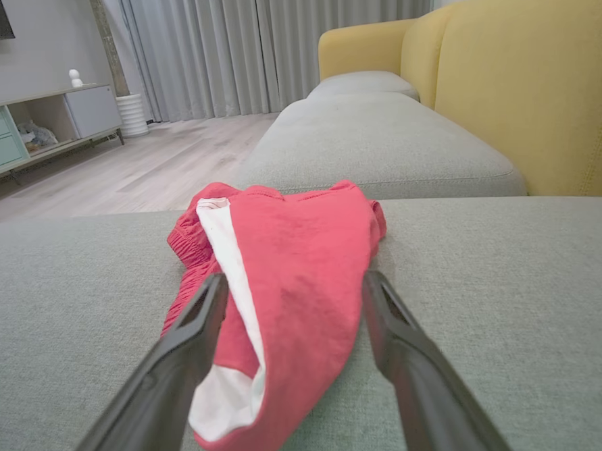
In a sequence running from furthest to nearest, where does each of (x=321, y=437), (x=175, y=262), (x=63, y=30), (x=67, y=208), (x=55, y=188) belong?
1. (x=63, y=30)
2. (x=55, y=188)
3. (x=67, y=208)
4. (x=175, y=262)
5. (x=321, y=437)

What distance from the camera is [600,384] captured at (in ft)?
0.551

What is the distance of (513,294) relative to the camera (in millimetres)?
233

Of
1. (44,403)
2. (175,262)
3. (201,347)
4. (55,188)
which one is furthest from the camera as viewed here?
(55,188)

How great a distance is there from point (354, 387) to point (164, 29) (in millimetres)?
4175

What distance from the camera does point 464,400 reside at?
0.061m

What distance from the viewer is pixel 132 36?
11.688 feet

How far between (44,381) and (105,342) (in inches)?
1.63

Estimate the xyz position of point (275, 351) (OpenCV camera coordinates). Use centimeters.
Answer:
(-1.1, 5.4, 13.8)

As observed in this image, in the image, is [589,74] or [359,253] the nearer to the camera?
[359,253]

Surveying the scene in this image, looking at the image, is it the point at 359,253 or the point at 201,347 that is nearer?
the point at 201,347

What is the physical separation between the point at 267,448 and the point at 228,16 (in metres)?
3.954

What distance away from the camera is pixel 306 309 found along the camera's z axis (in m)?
0.176

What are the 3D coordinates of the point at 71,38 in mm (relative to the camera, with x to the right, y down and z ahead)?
(-1929, -1571, 2811)

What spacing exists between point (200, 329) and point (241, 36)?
3897mm

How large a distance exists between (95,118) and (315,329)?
303.2cm

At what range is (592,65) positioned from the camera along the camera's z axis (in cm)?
48.3

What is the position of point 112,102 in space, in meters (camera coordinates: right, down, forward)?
(-1.564, -1.021, 2.785)

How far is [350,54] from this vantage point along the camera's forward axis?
104.13 inches

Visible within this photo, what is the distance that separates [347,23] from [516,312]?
3.647 m

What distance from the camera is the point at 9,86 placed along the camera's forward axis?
2.270 meters

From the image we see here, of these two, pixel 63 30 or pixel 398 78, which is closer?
pixel 398 78

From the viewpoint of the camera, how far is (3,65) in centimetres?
223.2
